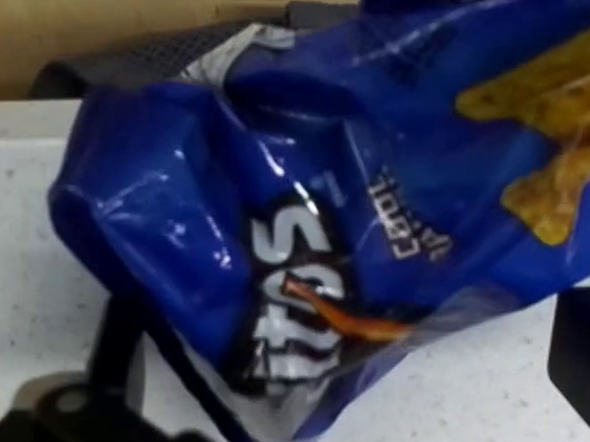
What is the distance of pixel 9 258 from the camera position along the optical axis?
19.4 cm

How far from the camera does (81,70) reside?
29.6cm

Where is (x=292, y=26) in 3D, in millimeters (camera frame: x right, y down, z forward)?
(-2, -75, 302)

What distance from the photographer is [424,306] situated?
14.0cm

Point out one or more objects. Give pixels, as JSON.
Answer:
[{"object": "blue bag", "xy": [366, 138]}]

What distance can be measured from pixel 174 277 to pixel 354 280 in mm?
33

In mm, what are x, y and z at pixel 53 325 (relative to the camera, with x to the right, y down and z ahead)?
(-66, 29, 205)

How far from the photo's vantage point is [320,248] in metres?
0.138

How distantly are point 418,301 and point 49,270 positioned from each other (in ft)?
0.342

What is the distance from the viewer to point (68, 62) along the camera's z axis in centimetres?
30.4

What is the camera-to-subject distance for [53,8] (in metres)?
0.320

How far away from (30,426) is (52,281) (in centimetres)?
9.3

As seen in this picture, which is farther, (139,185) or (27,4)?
(27,4)

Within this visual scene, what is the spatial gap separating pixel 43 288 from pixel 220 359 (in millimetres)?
87

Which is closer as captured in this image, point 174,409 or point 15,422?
point 15,422

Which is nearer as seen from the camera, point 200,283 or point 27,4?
point 200,283

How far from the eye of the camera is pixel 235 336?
0.133 m

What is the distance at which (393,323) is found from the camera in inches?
5.52
